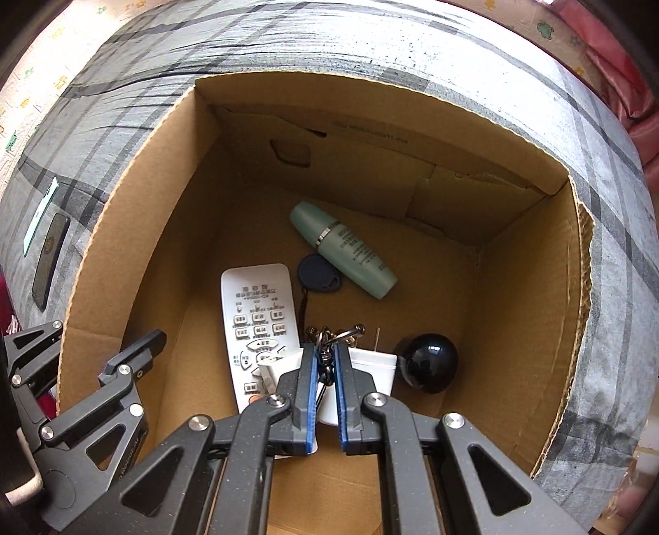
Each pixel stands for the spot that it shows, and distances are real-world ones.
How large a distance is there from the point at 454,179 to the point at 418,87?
0.206 metres

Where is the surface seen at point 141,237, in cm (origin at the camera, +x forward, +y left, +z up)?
(11.0, 10.0, 2.6)

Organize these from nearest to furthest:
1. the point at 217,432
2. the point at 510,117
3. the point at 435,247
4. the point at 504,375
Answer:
the point at 217,432 → the point at 504,375 → the point at 435,247 → the point at 510,117

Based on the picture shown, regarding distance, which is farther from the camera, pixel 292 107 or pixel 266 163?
pixel 266 163

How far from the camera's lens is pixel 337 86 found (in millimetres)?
91

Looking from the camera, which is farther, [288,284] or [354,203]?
[354,203]

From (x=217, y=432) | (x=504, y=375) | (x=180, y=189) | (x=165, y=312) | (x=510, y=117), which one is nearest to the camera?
(x=217, y=432)

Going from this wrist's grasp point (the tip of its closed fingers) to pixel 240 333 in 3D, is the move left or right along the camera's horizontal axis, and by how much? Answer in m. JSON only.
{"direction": "left", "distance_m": 0.055}

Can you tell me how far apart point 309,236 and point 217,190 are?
7.9 cm

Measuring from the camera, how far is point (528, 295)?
0.330 feet

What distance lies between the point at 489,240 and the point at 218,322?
0.216 m

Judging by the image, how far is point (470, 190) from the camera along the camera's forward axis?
12.4cm

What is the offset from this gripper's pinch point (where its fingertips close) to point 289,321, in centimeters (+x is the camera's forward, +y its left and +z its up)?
(2.8, 2.3, 1.4)

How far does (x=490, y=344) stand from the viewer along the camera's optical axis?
126mm

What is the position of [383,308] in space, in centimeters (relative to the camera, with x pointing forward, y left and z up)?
(17.6, -4.1, -1.6)

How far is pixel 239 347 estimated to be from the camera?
0.155m

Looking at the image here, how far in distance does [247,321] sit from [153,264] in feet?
0.235

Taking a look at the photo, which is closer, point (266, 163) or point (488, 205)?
point (488, 205)

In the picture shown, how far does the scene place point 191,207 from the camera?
0.489ft

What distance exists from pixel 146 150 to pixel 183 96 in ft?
0.132

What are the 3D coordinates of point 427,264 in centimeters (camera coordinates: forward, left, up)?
(18.0, -7.7, 1.5)

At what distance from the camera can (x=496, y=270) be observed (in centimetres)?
14.3

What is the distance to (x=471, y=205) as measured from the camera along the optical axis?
13.6 cm

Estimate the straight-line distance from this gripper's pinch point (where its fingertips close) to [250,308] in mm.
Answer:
62

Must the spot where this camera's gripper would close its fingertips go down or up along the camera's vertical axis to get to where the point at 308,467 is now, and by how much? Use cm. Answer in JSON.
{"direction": "down", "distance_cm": 10.1}

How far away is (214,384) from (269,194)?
6.27 inches

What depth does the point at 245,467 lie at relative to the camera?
4.7cm
